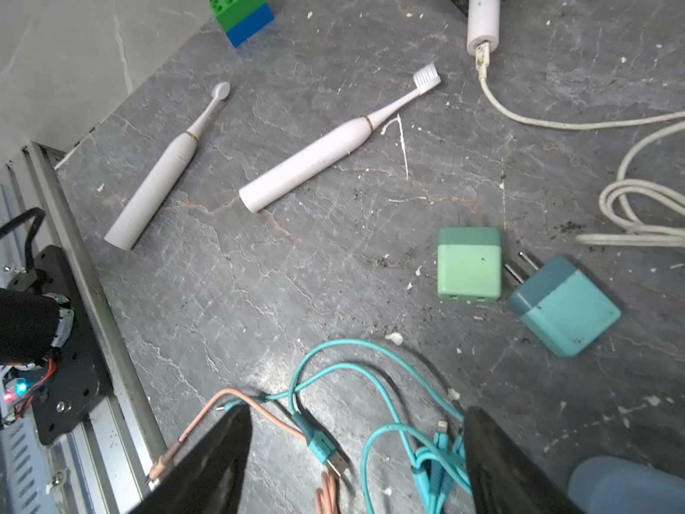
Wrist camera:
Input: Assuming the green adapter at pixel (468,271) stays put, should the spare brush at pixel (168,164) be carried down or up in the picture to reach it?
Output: down
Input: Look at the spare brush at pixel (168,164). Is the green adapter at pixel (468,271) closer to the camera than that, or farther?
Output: closer
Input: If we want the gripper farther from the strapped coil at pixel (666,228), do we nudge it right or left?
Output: left
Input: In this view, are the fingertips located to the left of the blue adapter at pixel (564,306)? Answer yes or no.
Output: yes
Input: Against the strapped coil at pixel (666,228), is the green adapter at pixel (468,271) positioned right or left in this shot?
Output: left
